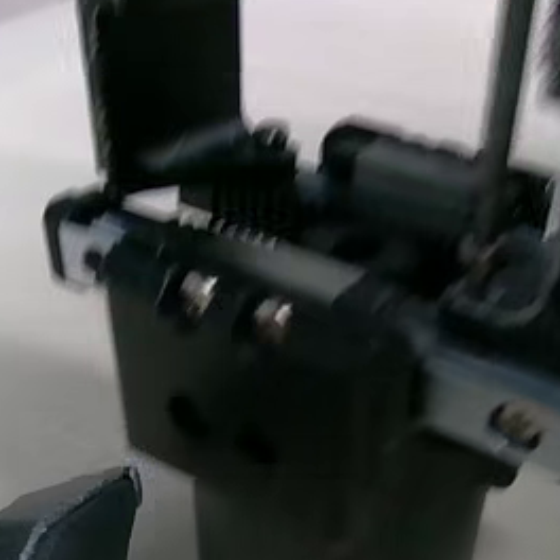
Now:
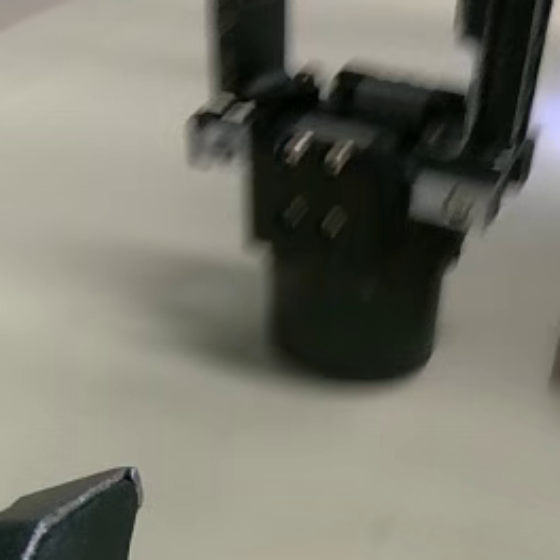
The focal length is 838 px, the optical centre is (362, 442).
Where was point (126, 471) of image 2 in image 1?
on the gripper
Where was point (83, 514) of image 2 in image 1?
on the gripper
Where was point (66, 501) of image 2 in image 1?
on the gripper
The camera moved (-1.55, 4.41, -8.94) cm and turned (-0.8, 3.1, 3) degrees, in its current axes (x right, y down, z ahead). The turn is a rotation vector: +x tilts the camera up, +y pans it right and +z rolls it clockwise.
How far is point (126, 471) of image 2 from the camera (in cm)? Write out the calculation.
Same point in image 1: it moves with the camera, so can't triangulate
Estimated depth ≈ 9.7 cm
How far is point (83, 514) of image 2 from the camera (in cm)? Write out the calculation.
Same point in image 1: it moves with the camera, so can't triangulate
Estimated depth ≈ 8.3 cm
